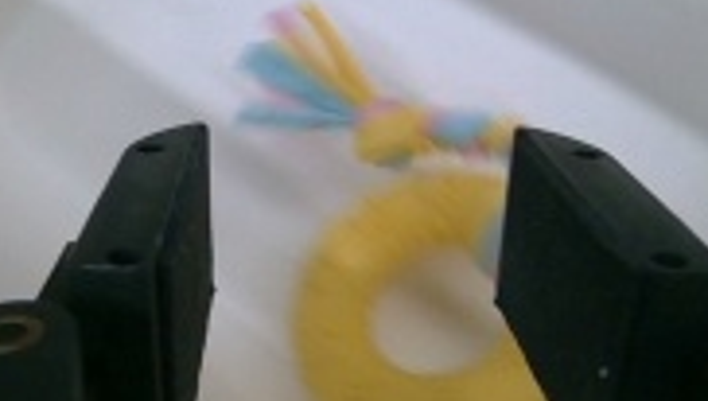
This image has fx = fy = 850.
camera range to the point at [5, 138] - 24.3 cm
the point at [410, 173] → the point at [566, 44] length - 5.7 cm
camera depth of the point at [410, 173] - 23.6 cm
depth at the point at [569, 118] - 23.8 cm
